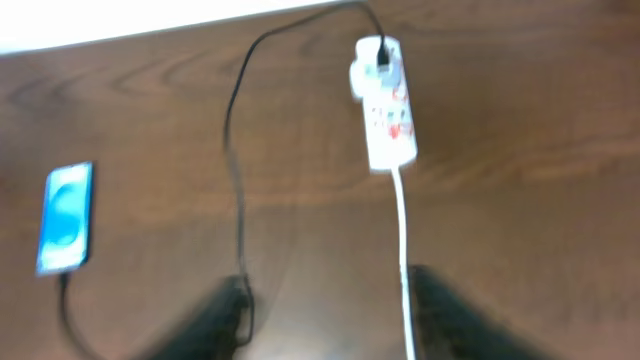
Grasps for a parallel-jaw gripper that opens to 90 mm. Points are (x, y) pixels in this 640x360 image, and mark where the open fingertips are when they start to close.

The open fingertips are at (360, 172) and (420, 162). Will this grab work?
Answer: No

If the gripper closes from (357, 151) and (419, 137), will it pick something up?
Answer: No

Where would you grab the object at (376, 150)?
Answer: [[347, 81], [405, 71]]

